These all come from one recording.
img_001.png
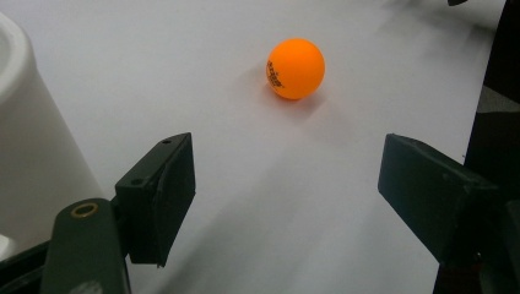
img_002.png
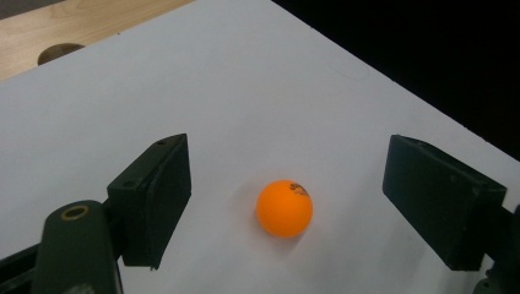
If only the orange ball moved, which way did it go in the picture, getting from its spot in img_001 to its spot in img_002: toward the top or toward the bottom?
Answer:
Toward the bottom
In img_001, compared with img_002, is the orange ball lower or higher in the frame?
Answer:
Higher
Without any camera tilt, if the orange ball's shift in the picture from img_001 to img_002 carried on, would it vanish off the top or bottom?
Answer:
Bottom
